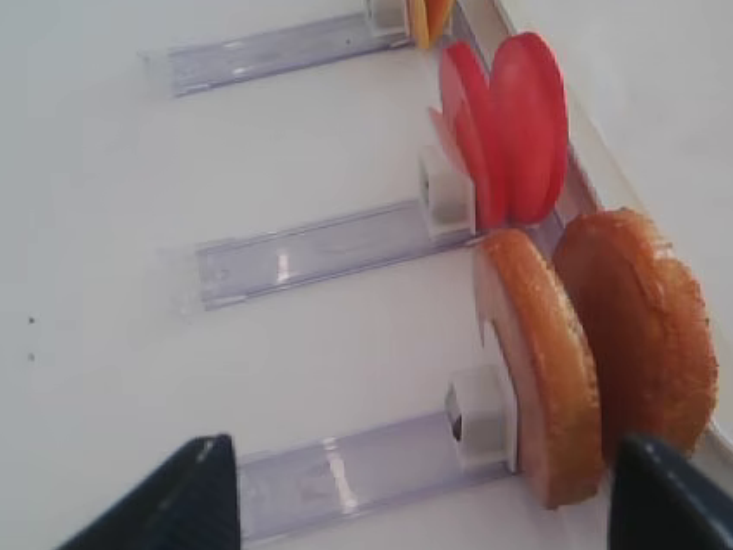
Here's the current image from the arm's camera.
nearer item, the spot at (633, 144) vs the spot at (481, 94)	the spot at (481, 94)
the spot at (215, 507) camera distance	11 cm
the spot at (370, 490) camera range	33 cm
